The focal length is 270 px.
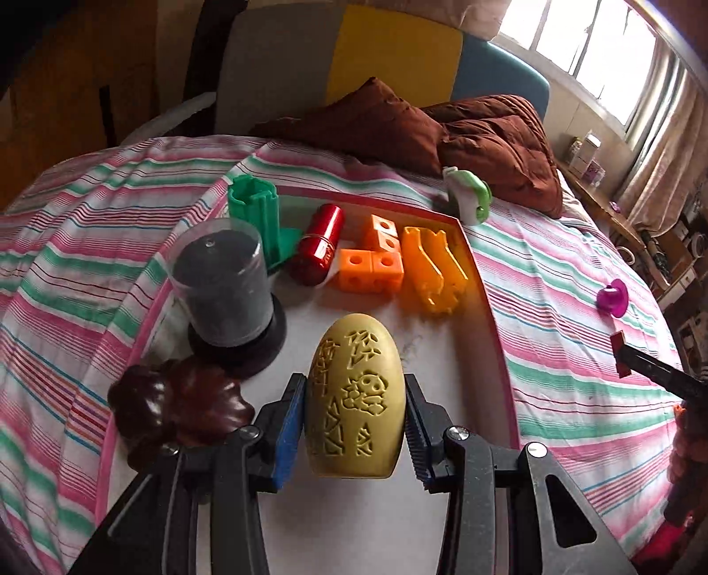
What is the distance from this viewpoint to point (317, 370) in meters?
0.10

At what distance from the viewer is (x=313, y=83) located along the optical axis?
613 millimetres

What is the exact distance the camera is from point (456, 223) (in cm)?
20.4

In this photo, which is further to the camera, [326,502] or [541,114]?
[541,114]

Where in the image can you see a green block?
(257, 217)

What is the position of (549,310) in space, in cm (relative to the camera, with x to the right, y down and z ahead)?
(19.8, 0.1, 22.0)

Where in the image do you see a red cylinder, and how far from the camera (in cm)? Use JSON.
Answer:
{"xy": [321, 243], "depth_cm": 16.6}

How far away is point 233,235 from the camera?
0.10 meters

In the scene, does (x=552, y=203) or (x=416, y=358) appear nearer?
(x=416, y=358)

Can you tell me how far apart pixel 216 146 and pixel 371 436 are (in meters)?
0.39

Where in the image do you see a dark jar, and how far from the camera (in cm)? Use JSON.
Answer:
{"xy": [224, 283], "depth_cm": 9.3}

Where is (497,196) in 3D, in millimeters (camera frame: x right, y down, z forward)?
(220, -171, 344)

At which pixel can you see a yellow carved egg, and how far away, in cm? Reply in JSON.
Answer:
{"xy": [356, 394], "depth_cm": 9.3}

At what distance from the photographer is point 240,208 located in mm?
133

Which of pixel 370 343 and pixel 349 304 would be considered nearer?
pixel 370 343

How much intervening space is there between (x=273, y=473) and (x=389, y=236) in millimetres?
164

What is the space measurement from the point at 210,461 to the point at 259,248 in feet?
0.26

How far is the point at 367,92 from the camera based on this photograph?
0.25 meters

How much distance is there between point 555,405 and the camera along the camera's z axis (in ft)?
0.52

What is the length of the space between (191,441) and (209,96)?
99.2 cm

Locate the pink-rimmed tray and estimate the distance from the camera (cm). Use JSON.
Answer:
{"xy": [494, 336], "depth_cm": 14.2}

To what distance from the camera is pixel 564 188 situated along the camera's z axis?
0.47m
